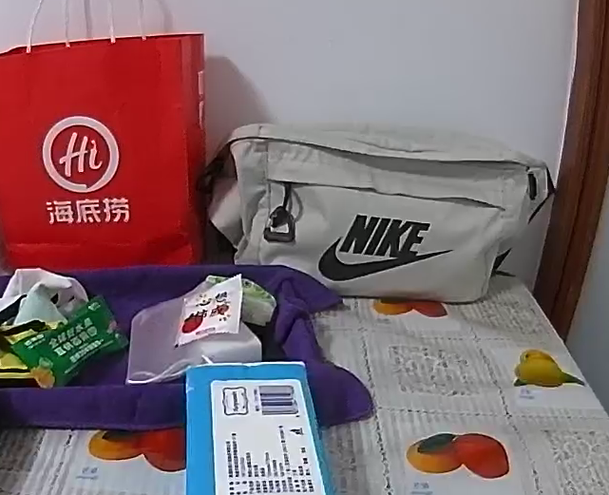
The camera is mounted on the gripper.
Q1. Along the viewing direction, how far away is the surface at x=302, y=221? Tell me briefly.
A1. Looks like 617 mm.

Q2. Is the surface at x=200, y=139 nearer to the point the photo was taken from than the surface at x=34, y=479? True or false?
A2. False

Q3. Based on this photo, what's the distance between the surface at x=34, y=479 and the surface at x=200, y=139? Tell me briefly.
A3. ~413 mm

